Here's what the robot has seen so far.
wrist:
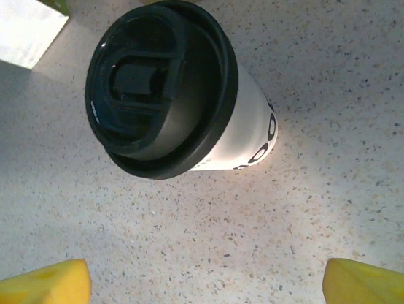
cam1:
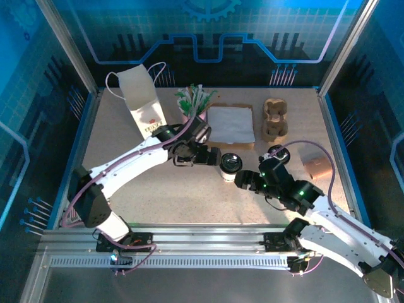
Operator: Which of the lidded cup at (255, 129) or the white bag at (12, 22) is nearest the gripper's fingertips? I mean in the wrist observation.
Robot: lidded cup
